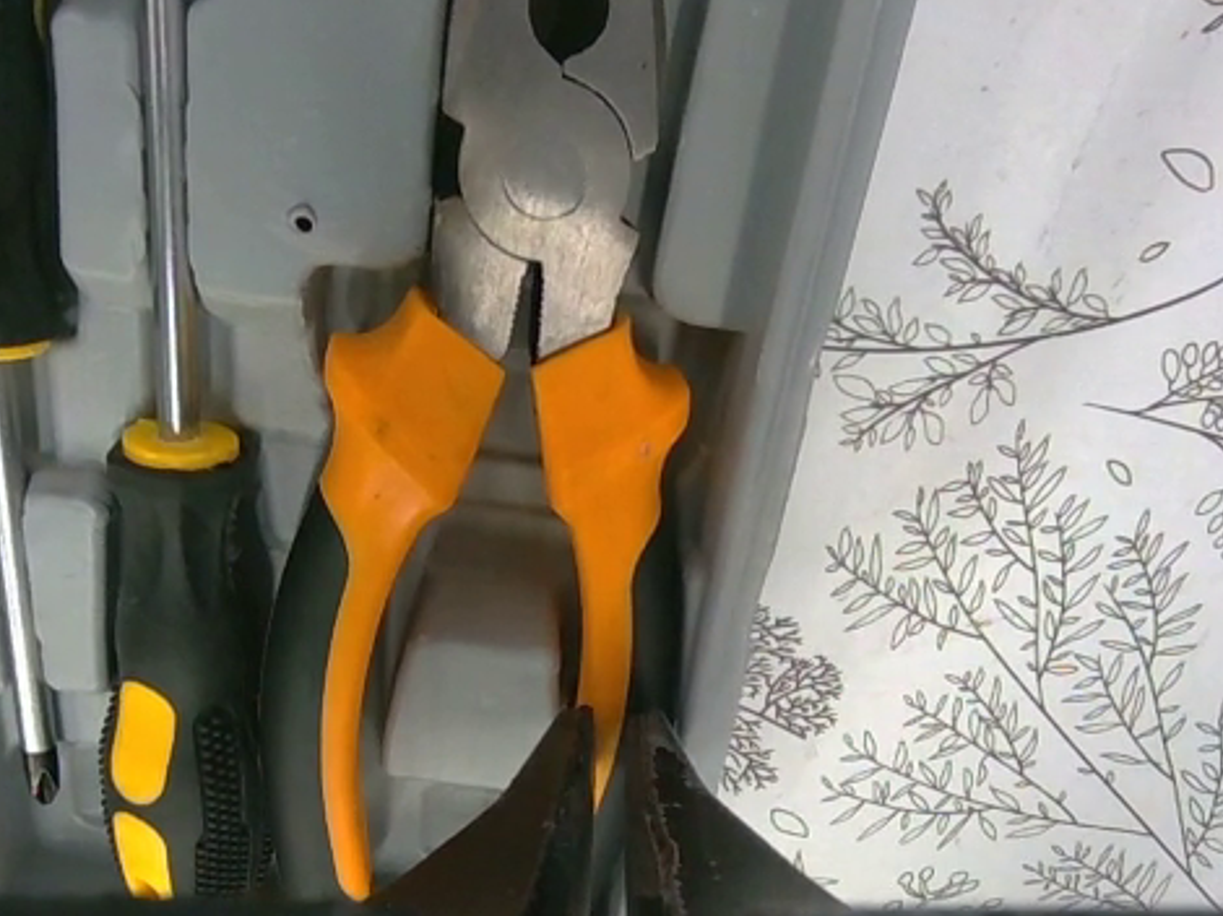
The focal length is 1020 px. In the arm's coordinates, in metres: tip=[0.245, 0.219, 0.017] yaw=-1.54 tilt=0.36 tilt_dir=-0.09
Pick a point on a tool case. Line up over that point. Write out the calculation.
Tool case: at (310, 55)
Going straight down, the gripper lands at: (603, 642)
Error right in the image ≈ -0.032 m
Error up in the image ≈ 0.087 m
Image right, in the arm's axes = (cos(yaw), sin(yaw)) = (cos(-1.54), sin(-1.54)) = (0.031, -1.000)
Image up, in the arm's axes = (-sin(yaw), cos(yaw)) = (1.000, 0.031)
Move = error right × image right + error up × image up = -0.032 × (0.031, -1.000) + 0.087 × (1.000, 0.031) = (0.086, 0.035) m
Goal = tip + move = (0.245, 0.219) + (0.086, 0.035) = (0.331, 0.254) m
Length of the move = √(0.086² + 0.035²) = 0.093 m
Lined up already (within 0.02 m)? 0.093 ≥ 0.02, so no
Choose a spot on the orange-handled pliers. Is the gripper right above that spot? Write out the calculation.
Orange-handled pliers: at (537, 230)
Going straight down, the gripper lands at: (603, 642)
Error right in the image ≈ -0.008 m
Error up in the image ≈ 0.069 m
Image right, in the arm's axes = (cos(yaw), sin(yaw)) = (cos(-1.54), sin(-1.54)) = (0.031, -1.000)
Image up, in the arm's axes = (-sin(yaw), cos(yaw)) = (1.000, 0.031)
Move = error right × image right + error up × image up = -0.008 × (0.031, -1.000) + 0.069 × (1.000, 0.031) = (0.069, 0.010) m
Goal = tip + move = (0.245, 0.219) + (0.069, 0.010) = (0.314, 0.229) m
Length of the move = √(0.069² + 0.010²) = 0.070 m
Lined up (within 0.02 m)? 0.070 ≥ 0.02, so no
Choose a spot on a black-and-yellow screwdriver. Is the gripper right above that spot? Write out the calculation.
Black-and-yellow screwdriver: at (191, 563)
Going straight down, the gripper lands at: (603, 642)
Error right in the image ≈ -0.055 m
Error up in the image ≈ 0.028 m
Image right, in the arm's axes = (cos(yaw), sin(yaw)) = (cos(-1.54), sin(-1.54)) = (0.031, -1.000)
Image up, in the arm's axes = (-sin(yaw), cos(yaw)) = (1.000, 0.031)
Move = error right × image right + error up × image up = -0.055 × (0.031, -1.000) + 0.028 × (1.000, 0.031) = (0.026, 0.056) m
Goal = tip + move = (0.245, 0.219) + (0.026, 0.056) = (0.271, 0.275) m
Length of the move = √(0.026² + 0.056²) = 0.062 m
Lined up (within 0.02 m)? 0.062 ≥ 0.02, so no
